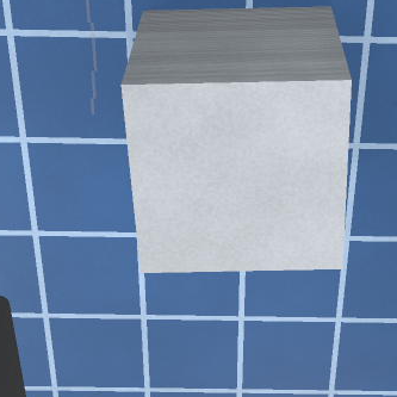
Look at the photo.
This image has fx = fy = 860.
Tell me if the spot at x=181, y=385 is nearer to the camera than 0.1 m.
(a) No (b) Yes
a

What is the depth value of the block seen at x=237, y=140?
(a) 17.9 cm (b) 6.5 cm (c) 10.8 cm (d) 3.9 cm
a

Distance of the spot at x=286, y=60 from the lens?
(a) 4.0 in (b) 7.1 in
b

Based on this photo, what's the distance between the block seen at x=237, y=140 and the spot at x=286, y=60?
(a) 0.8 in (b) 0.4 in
a

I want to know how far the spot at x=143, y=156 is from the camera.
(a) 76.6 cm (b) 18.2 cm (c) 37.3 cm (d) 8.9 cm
b

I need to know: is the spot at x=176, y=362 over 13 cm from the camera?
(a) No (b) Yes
b

